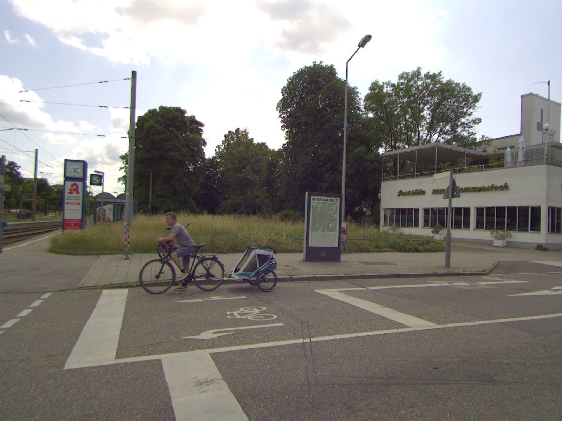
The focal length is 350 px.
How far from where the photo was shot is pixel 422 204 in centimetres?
2807

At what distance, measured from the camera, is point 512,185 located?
2215 cm

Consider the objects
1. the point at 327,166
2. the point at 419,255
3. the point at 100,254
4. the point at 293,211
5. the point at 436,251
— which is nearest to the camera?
the point at 100,254

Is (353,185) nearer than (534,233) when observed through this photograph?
No

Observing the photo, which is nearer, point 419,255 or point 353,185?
point 419,255

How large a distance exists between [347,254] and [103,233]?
9477 millimetres

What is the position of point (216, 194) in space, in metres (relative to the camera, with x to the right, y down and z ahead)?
(-13.17, -3.17, 70.03)

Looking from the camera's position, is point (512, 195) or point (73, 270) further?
point (512, 195)

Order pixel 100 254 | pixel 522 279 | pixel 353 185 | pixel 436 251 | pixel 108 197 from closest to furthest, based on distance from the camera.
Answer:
pixel 522 279 → pixel 100 254 → pixel 436 251 → pixel 108 197 → pixel 353 185

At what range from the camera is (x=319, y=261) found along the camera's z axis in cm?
1107

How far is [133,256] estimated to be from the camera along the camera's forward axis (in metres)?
10.6

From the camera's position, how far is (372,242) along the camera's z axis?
1663 cm

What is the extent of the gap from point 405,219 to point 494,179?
11.1m

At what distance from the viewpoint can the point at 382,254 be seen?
13.9 m

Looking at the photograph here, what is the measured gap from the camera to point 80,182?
15.4 meters

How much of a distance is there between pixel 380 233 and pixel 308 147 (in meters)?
18.3

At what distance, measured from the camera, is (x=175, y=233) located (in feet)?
24.1

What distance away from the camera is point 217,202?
65.5 metres

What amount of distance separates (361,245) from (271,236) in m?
4.31

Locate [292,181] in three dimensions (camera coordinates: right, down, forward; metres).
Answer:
(1.29, -3.23, 40.81)

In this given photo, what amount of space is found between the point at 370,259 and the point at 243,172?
40.8 metres

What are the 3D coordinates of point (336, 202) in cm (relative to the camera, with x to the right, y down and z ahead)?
(199, -26, 1255)

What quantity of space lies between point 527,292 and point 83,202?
16999 millimetres
